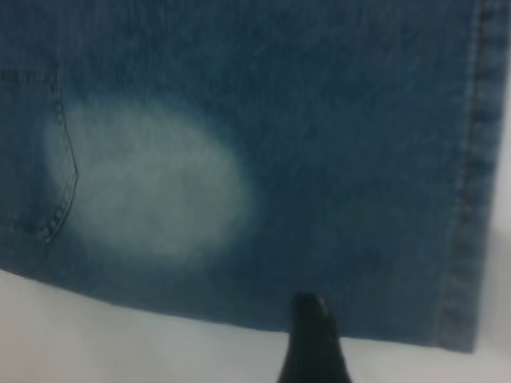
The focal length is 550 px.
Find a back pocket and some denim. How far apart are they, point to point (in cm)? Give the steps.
Back pocket: at (15, 173), depth ≈ 40.6 cm
Denim: at (200, 139), depth ≈ 32.8 cm
Offset across the image ≈ 13.9 cm
Depth offset = 40.6 - 32.8 = 7.8 cm
Total distance = √(offset across the image² + depth offset²) = √(13.9² + 7.8²) = 15.9 cm
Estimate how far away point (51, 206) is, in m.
0.386
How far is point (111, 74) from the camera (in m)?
0.347
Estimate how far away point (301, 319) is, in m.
0.110
